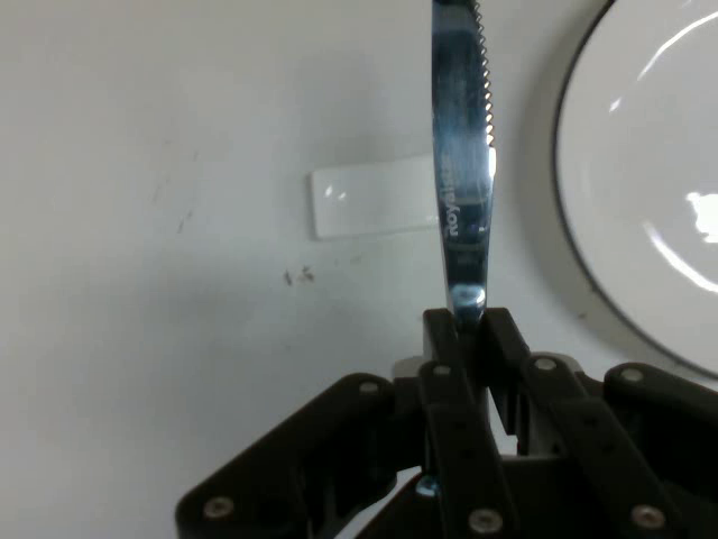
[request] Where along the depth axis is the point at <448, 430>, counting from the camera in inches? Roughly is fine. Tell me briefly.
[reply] Approximately 5 inches.
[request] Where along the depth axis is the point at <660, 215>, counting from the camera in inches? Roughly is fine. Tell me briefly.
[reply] Approximately 11 inches.
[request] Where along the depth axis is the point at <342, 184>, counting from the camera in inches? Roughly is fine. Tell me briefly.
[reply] Approximately 12 inches.
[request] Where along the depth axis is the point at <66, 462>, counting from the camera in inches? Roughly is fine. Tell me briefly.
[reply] Approximately 13 inches.
